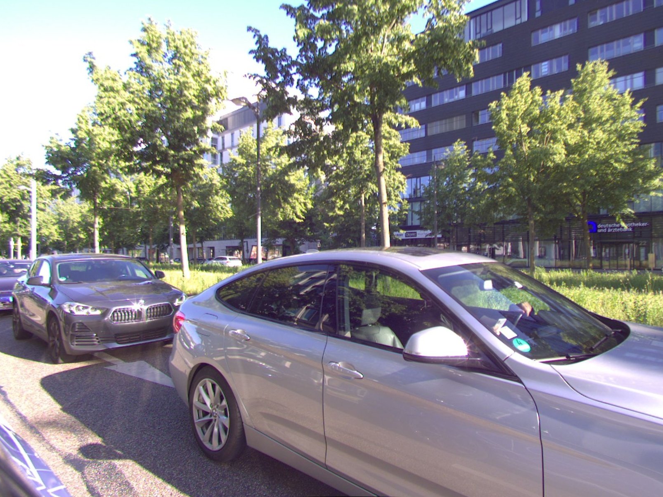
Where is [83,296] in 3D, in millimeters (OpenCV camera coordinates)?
(-3317, 632, 5719)

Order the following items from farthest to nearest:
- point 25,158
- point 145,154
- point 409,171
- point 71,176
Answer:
point 409,171 > point 25,158 > point 71,176 > point 145,154

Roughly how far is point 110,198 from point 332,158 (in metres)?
16.5

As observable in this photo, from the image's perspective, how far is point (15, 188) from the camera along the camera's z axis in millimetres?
35201

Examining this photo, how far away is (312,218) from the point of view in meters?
45.4

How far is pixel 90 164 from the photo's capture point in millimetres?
25172

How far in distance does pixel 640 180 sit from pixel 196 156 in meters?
28.2

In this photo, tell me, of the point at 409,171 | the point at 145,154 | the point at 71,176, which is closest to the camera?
the point at 145,154

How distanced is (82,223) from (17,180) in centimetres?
2150

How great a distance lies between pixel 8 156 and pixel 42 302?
132ft

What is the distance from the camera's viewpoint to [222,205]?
41889mm

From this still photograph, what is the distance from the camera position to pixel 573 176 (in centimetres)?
1856

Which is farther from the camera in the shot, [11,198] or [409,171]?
[409,171]

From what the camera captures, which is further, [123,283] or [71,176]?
[71,176]

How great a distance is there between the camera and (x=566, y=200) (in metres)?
27.6

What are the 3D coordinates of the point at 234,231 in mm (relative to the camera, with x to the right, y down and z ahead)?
(-12692, -2185, 55218)

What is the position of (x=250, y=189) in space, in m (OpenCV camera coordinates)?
(-5.93, -4.22, 30.55)

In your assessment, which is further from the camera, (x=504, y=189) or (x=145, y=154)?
(x=504, y=189)

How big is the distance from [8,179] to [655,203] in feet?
184

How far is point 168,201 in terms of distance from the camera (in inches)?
1546

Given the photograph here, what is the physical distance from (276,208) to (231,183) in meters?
4.67

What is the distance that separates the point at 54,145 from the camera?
22.6 m

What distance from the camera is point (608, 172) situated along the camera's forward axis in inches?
948
